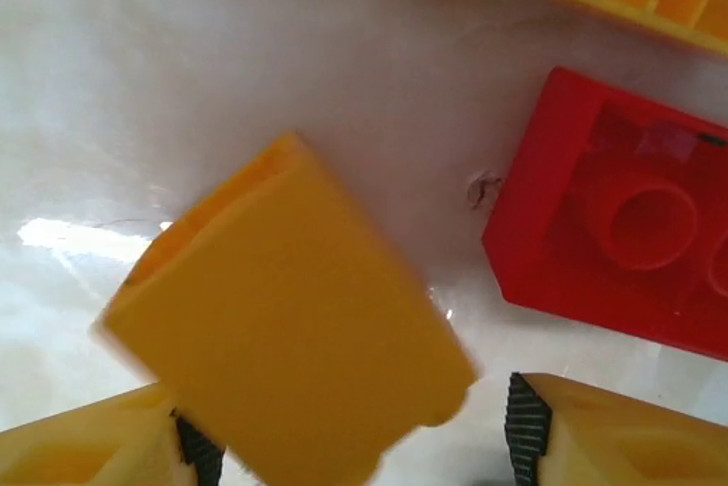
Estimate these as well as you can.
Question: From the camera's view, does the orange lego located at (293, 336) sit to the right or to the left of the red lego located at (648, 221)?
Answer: Left.

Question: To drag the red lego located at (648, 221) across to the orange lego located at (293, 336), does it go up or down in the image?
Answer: Down.

